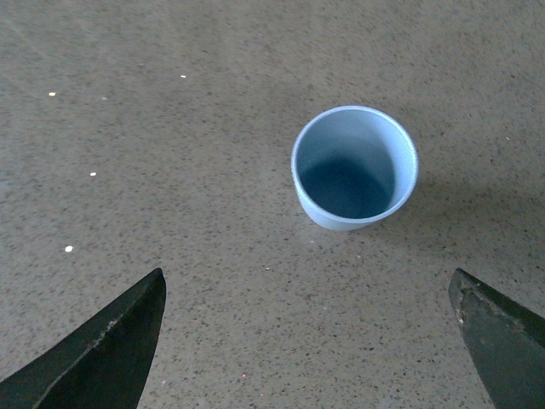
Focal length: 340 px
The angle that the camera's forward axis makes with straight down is 16°.
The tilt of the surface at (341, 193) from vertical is 88°.
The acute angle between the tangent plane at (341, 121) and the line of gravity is 5°.
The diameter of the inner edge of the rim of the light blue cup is 7.4 centimetres.
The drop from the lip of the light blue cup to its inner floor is 10.3 centimetres.
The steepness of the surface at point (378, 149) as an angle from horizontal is 84°.
